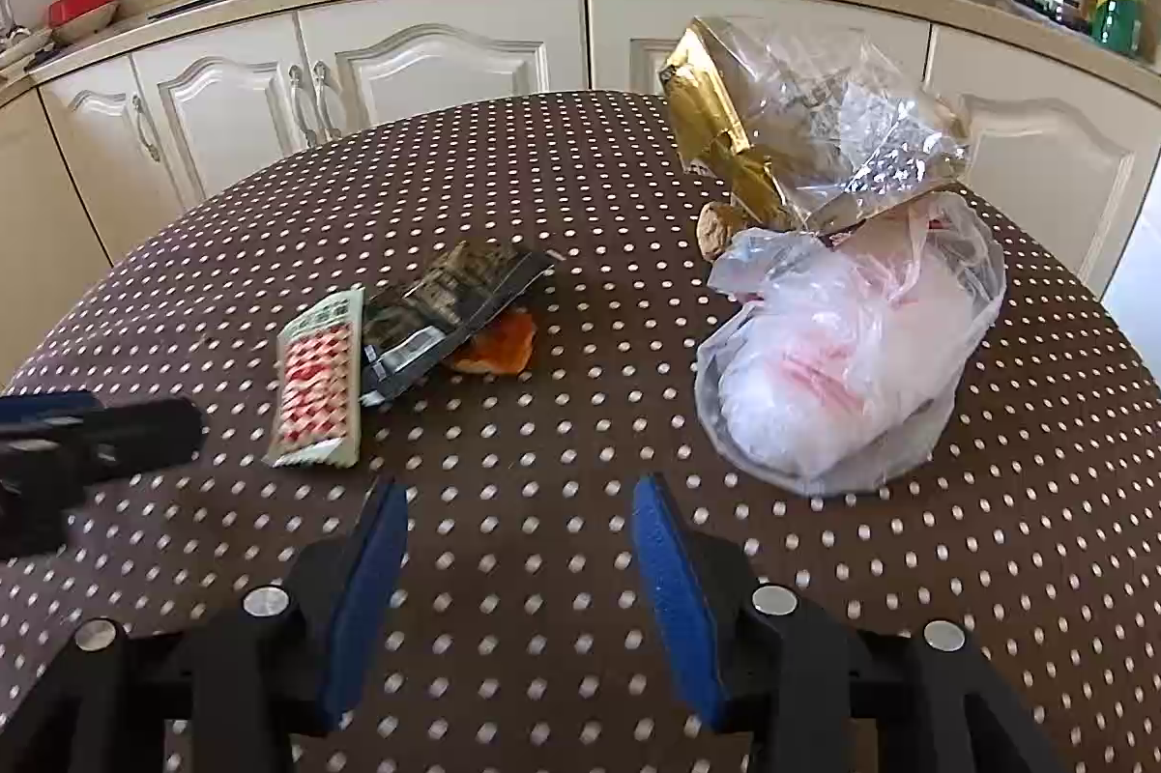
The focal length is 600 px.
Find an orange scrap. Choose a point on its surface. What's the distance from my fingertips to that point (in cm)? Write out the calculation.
Where the fingertips would meet: at (525, 503), depth ≈ 12.9 cm
Orange scrap: at (500, 351), depth ≈ 20.5 cm
Forward = object depth - fingertip depth = 20.5 - 12.9 = 7.6 cm
Right of the fingertips ≈ -0.8 cm
Down from the fingertips ≈ -3.2 cm
Total distance = sqrt(forward^2 + right^2 + down^2) = sqrt(7.6^2 + (-0.8)^2 + (-3.2)^2) = 8.3 cm
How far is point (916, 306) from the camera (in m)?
0.15
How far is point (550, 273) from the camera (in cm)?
24.5
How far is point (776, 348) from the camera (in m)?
0.16
